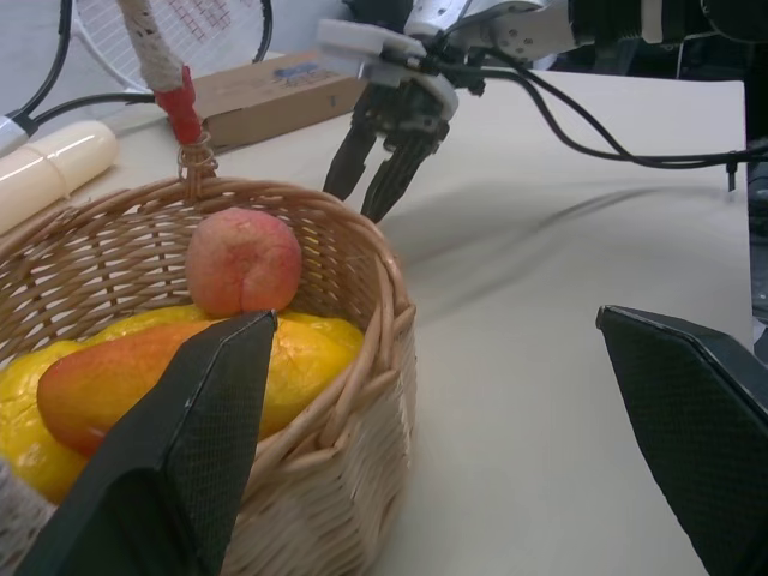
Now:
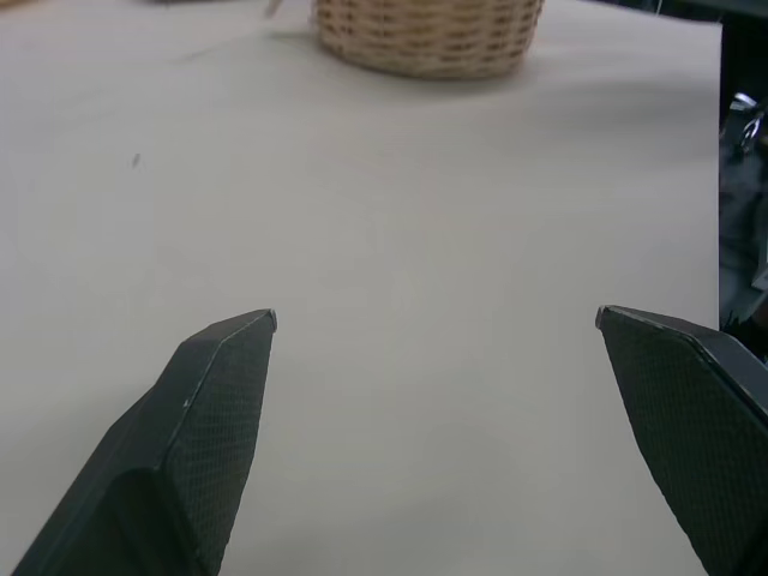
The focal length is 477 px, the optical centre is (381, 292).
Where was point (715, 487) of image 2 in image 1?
on the gripper
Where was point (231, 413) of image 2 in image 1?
on the gripper
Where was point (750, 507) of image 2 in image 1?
on the gripper
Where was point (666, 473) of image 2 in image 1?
on the gripper
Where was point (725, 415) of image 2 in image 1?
on the gripper
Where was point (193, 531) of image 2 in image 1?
on the gripper
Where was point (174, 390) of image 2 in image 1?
on the gripper
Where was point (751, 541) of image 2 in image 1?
on the gripper
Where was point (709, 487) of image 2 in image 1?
on the gripper
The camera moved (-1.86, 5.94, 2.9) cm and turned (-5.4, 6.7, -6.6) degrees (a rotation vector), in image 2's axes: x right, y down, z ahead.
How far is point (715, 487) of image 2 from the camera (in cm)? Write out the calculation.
Same point in image 1: it moves with the camera, so can't triangulate
Depth by eye: about 6.7 cm
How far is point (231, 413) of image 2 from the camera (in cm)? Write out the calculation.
Same point in image 1: it moves with the camera, so can't triangulate
Depth by eye: about 7.5 cm
